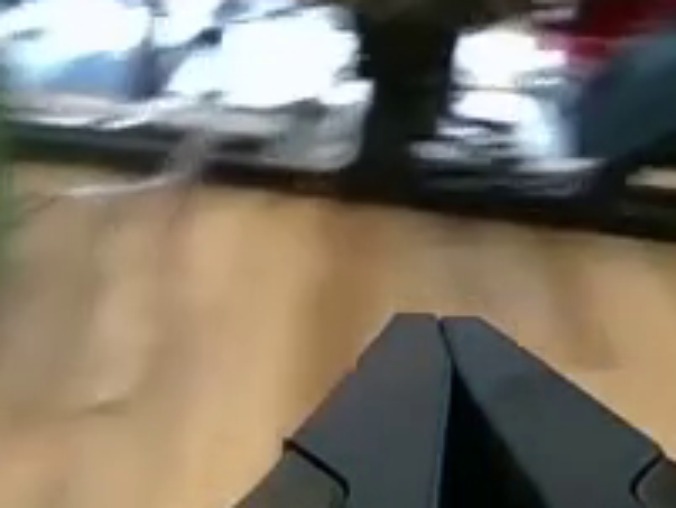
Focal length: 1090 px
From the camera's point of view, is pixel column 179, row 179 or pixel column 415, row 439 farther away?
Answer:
pixel column 179, row 179
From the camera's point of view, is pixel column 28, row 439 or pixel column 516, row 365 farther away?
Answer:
pixel column 28, row 439
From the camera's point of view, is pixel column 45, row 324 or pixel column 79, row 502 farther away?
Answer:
pixel column 45, row 324
